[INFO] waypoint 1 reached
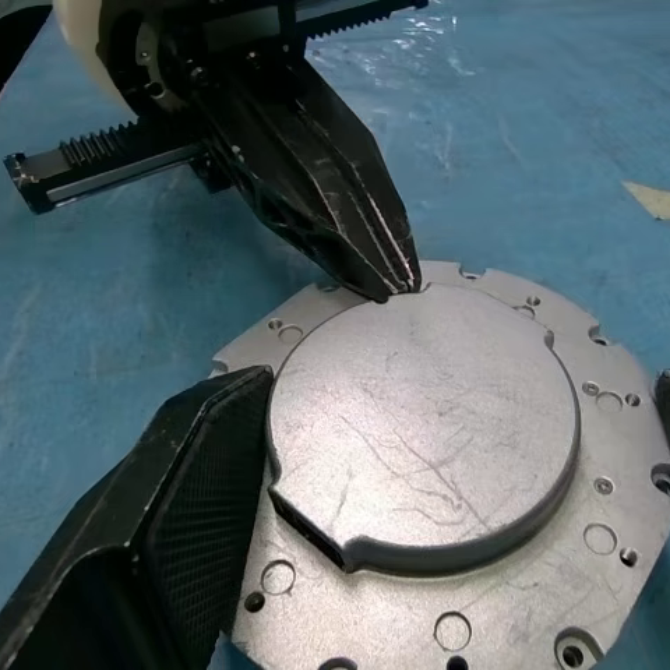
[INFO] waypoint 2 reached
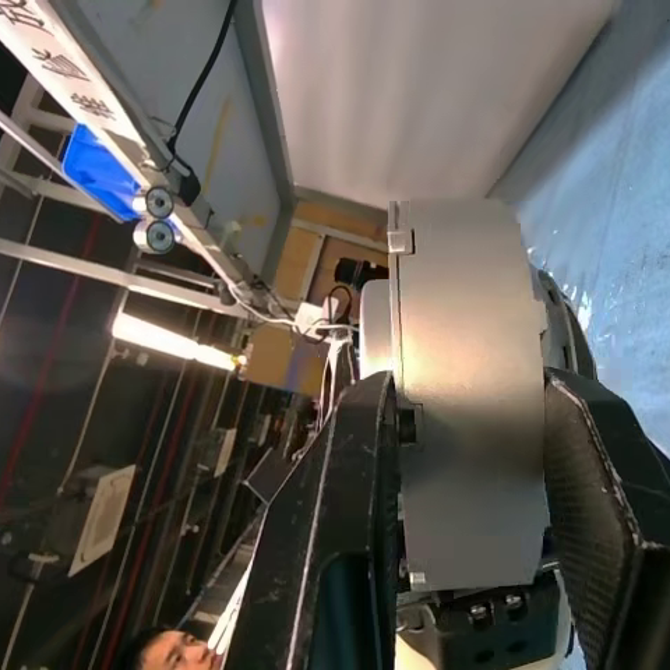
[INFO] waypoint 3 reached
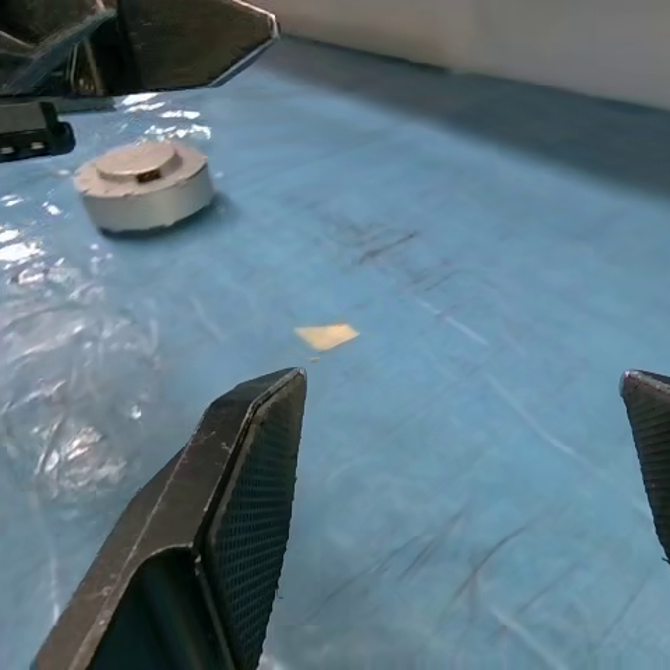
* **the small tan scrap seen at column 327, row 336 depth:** 304 mm
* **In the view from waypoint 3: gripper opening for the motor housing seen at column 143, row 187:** 89 mm
